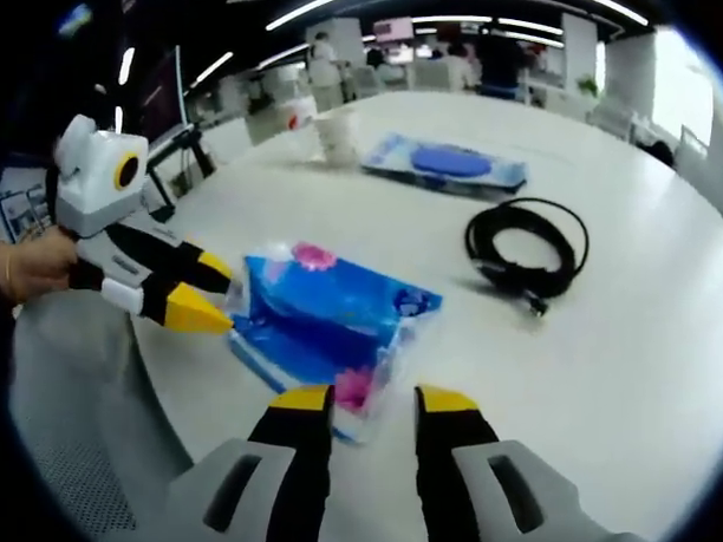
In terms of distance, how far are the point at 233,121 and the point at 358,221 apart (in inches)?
80.77

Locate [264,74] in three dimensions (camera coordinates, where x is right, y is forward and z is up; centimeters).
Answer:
(-202.0, 366.8, 401.4)

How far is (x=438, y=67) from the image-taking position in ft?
5.83

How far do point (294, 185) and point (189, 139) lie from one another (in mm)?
506

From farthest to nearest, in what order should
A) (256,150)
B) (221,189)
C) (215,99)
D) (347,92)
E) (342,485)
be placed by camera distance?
(215,99) > (347,92) > (256,150) > (221,189) > (342,485)

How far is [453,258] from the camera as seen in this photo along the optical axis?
0.19 m

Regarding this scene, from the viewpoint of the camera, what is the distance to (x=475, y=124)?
43.5 centimetres

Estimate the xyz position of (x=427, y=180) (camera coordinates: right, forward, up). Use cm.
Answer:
(7.4, 26.6, 10.4)

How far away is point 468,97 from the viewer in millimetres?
687

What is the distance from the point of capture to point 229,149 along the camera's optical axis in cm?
163.6

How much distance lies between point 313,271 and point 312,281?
0.01 meters

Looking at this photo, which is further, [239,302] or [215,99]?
[215,99]

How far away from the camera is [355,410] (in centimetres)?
12.2

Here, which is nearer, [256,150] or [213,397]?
[213,397]

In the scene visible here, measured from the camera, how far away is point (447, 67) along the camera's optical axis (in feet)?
5.58

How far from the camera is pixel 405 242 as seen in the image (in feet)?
0.70

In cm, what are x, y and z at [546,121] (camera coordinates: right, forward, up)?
(52.5, 47.4, 43.7)

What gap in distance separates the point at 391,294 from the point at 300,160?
354 mm

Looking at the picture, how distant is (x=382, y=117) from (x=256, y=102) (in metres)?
5.17

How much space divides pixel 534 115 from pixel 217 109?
217.49 inches

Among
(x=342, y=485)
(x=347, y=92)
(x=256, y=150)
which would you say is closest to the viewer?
(x=342, y=485)

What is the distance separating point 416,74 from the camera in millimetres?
2064

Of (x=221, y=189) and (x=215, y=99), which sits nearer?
(x=221, y=189)
